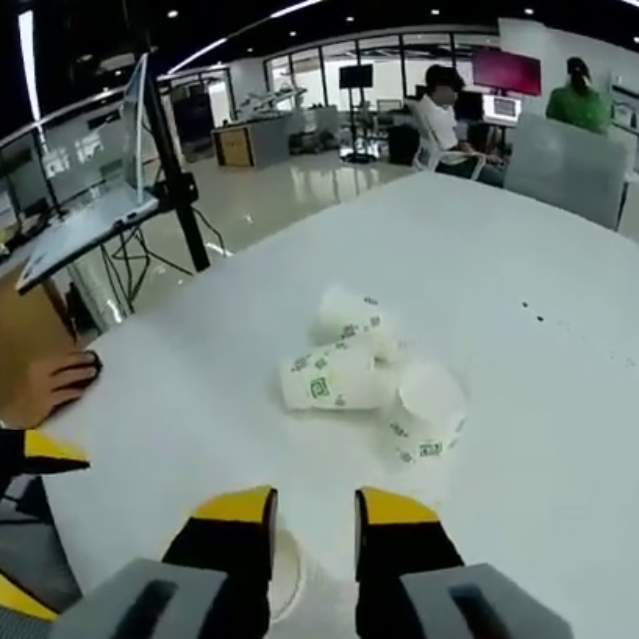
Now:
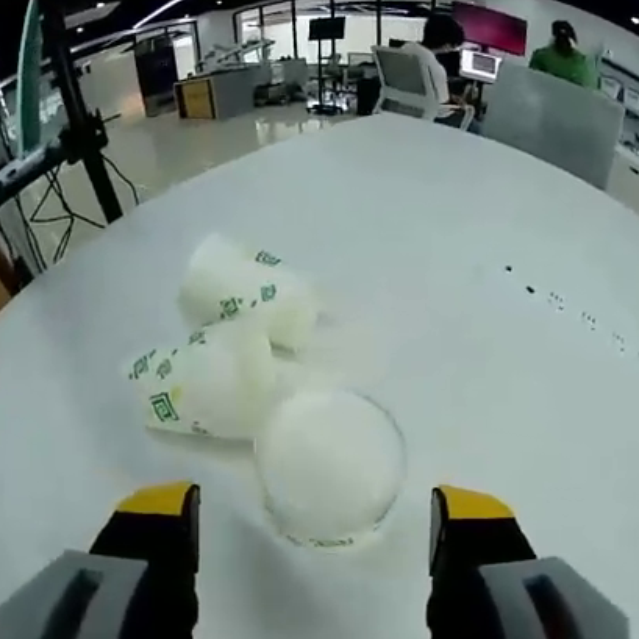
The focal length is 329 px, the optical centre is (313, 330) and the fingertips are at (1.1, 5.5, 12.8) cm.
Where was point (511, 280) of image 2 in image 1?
[533, 314]
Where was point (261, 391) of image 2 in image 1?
[380, 385]
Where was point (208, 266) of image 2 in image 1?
[333, 304]
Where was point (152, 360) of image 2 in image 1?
[310, 358]
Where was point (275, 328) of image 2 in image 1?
[375, 350]
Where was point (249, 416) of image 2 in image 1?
[374, 394]
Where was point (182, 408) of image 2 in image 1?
[333, 387]
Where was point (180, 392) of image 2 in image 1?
[334, 377]
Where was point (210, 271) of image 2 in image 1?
[334, 307]
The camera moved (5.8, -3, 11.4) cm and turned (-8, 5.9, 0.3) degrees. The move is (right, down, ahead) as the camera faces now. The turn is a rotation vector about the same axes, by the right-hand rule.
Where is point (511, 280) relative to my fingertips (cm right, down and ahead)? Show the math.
Same point in image 1: (533, 314)
Lens distortion: too large to triangulate
Depth ≈ 28.5 cm
Right of the camera ≈ 20.0 cm
Down from the camera ≈ -5.1 cm
Offset = (right, down, depth) - fingertips = (20.0, -5.1, 28.5) - (1.1, 5.5, 12.8) = (18.9, -10.6, 15.7) cm
Between the fingers? no
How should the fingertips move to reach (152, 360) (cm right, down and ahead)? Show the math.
Same point in image 1: (310, 358)
Lens distortion: too large to triangulate
Depth ≈ 16.6 cm
Right of the camera ≈ -8.9 cm
Down from the camera ≈ 1.6 cm
Offset = (right, down, depth) - fingertips = (-8.9, 1.6, 16.6) - (1.1, 5.5, 12.8) = (-10.0, -3.9, 3.8) cm
Between the fingers? no
